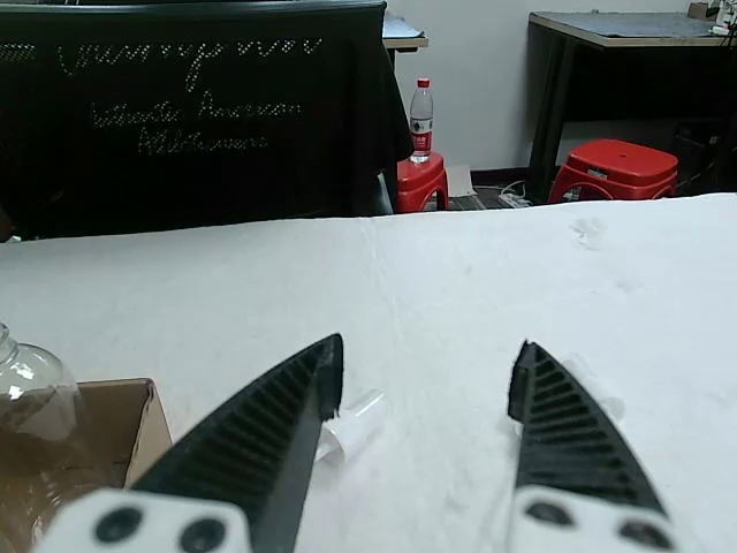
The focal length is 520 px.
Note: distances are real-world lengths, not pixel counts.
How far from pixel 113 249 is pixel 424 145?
1.151 m

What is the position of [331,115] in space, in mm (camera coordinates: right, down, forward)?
(-59, -200, 646)

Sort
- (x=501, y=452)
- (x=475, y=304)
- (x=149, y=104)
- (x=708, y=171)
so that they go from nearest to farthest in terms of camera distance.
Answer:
(x=501, y=452), (x=475, y=304), (x=149, y=104), (x=708, y=171)

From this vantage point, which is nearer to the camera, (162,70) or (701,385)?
(701,385)

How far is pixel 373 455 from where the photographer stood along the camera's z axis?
30.2 cm

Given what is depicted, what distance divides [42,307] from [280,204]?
336mm

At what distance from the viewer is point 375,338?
1.258 feet

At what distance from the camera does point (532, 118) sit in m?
2.131

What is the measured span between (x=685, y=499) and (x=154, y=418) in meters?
0.283

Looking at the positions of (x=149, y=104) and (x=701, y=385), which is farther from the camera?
(x=149, y=104)

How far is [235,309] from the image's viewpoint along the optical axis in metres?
0.416

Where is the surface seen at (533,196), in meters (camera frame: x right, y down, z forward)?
(0.622, -0.323, 2.085)

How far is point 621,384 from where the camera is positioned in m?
0.355

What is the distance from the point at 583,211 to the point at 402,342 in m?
0.313

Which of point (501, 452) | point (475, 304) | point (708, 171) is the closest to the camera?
point (501, 452)

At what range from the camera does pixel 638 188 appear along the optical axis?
5.069ft

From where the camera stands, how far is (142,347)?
37.7 centimetres

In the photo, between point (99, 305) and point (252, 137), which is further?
point (252, 137)

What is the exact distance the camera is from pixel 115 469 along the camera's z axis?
10.79 inches

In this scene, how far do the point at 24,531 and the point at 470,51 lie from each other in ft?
6.721

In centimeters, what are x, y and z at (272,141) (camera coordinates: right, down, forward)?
(-13.2, -16.8, 64.5)

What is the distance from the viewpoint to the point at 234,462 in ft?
0.297

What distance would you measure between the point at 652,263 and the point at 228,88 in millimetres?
485
